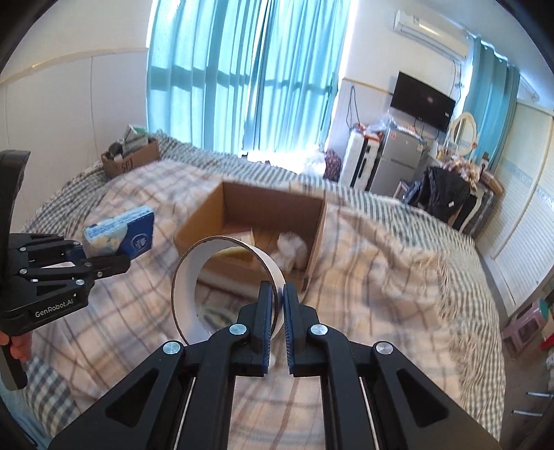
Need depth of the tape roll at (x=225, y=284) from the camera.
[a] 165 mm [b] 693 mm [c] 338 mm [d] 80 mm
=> [c]
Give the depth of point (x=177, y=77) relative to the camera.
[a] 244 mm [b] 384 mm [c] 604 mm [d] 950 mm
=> [d]
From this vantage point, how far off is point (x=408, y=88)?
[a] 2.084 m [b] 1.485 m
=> [b]
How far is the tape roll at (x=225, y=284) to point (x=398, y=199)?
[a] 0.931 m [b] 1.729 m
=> [b]
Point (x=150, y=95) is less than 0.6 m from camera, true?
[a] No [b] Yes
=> [a]
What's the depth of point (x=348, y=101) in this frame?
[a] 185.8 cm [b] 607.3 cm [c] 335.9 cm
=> [a]
